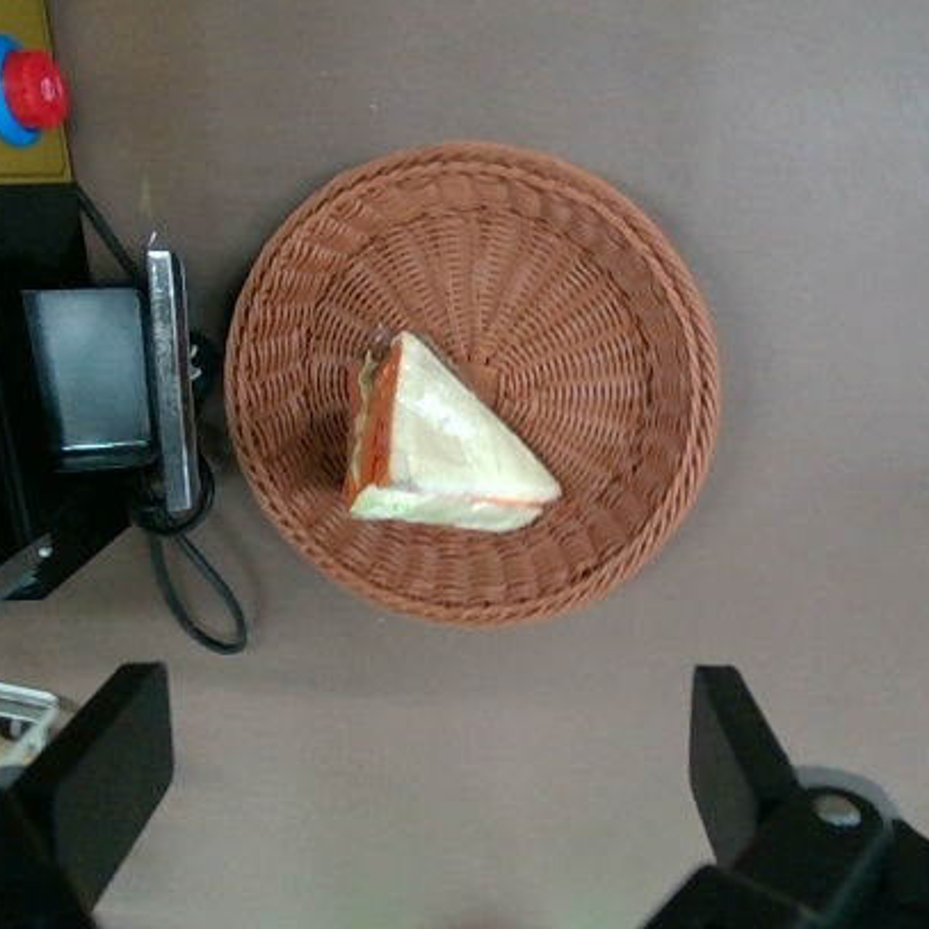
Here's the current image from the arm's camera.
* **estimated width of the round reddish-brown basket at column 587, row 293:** 290 mm
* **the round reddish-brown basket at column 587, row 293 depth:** 538 mm
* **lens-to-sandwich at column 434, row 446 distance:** 486 mm
